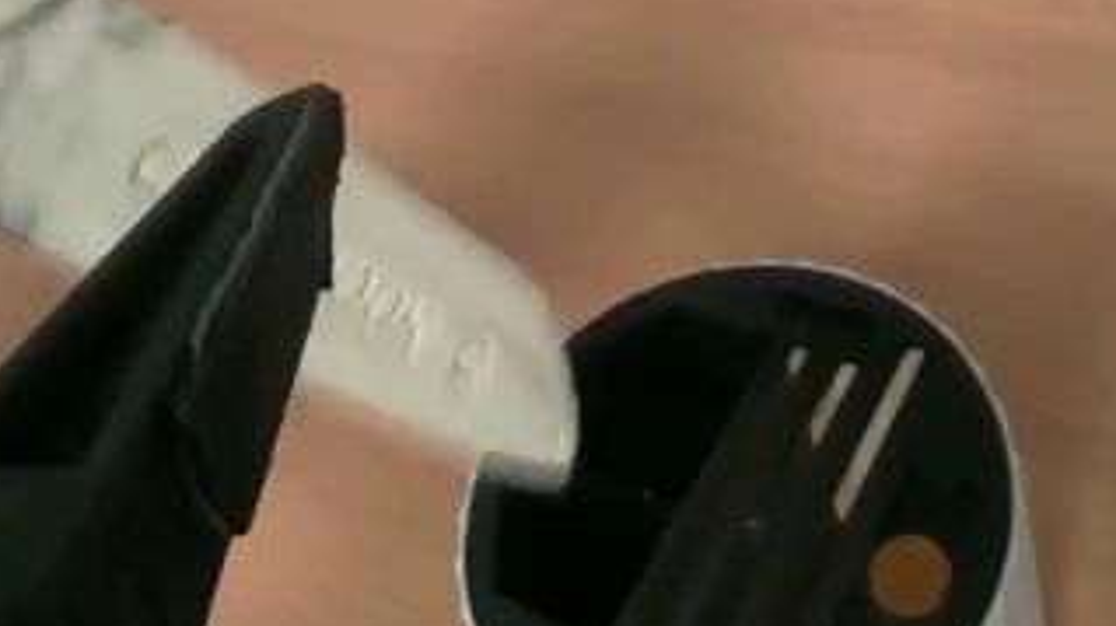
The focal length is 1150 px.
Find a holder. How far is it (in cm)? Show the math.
Position in the image: (739, 543)
Opposite edges: (467, 515), (1012, 515)
Apparent size = 1012 - 467 = 545 px
Actual size: about 14.2 cm
Depth = focal length * actual size / apparent size = 1150 * 14.2 / 545 = 30.0 cm
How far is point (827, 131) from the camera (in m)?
0.69
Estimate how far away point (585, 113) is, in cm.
76.5
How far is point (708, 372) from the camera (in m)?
0.34
